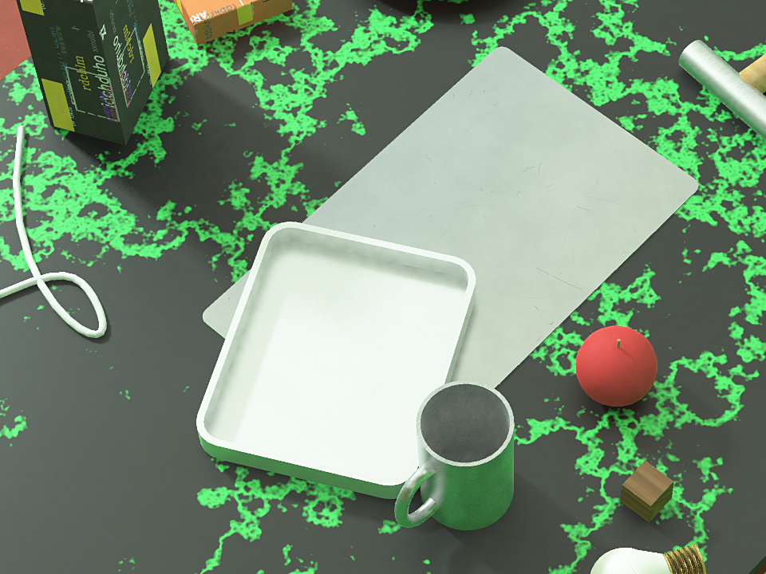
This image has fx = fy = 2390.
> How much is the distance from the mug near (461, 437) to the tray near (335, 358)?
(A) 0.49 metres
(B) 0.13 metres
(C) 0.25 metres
B
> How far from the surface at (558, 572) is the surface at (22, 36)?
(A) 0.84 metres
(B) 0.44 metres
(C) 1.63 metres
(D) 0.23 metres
C
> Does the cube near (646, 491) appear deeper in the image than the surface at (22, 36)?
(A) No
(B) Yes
A
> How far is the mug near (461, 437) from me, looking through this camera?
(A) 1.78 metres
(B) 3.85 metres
A
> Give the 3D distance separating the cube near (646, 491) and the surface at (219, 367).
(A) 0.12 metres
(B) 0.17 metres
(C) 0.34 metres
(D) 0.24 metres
C
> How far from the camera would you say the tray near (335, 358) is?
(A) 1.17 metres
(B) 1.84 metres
B
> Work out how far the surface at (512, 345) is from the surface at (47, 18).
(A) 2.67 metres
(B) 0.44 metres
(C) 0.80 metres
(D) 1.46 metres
B
